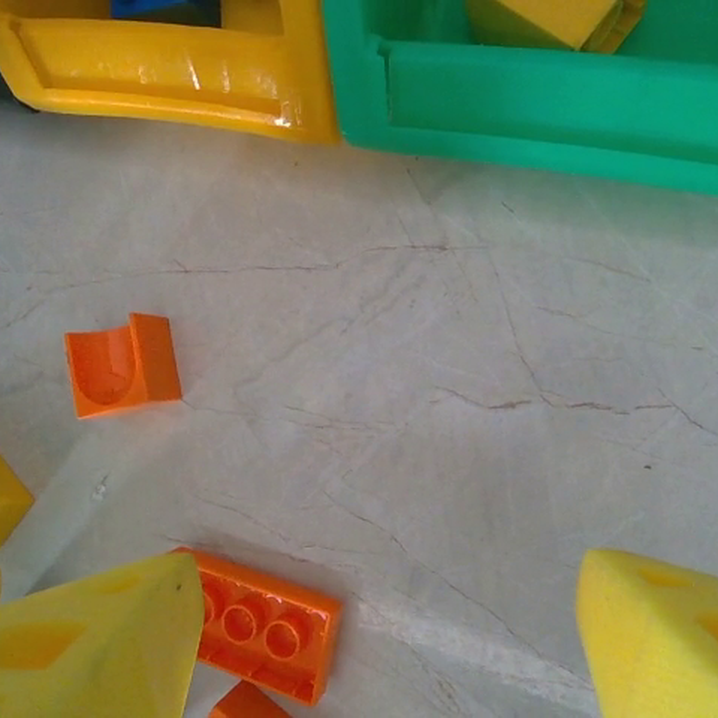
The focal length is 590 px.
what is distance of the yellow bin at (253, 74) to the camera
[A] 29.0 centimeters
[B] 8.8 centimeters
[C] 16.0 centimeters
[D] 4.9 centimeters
[C]
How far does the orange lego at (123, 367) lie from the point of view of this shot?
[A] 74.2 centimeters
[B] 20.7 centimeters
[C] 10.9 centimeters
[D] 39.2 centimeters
[B]
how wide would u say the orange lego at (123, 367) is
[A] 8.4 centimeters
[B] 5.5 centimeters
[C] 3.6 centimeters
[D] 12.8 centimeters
[C]
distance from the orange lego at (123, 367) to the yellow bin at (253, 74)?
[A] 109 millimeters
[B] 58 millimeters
[A]
